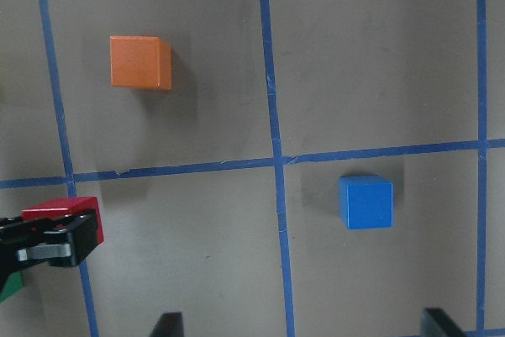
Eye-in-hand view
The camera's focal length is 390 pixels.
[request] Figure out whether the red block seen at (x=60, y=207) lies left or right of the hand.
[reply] left
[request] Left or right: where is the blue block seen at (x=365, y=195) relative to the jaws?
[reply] right
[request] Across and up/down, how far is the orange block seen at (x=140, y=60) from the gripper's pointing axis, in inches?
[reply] 5.6 left / 5.9 up
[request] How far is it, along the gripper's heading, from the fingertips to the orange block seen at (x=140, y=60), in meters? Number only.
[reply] 0.248
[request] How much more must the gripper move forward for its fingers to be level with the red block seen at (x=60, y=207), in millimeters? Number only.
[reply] 203
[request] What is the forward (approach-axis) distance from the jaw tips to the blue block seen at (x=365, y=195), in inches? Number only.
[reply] 10.0
